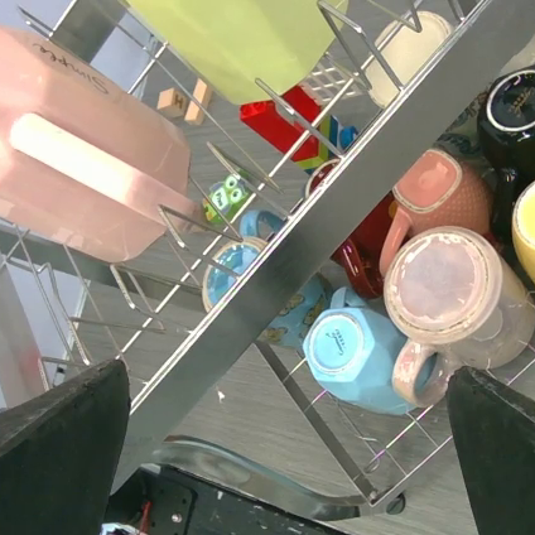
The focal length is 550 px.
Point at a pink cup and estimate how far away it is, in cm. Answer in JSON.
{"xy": [49, 150], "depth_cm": 20.6}
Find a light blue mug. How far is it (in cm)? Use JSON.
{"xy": [353, 341], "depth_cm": 40.8}
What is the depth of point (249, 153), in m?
0.738
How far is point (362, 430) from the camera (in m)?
0.557
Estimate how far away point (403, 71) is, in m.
0.399
